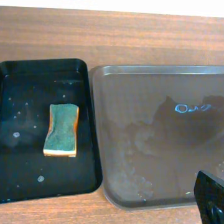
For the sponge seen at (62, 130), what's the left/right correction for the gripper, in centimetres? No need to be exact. 6 left
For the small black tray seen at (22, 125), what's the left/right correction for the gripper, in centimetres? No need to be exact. 14 left
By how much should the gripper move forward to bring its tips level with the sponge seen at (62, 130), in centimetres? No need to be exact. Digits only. 23
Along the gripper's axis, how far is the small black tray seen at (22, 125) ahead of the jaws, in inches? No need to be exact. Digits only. 10
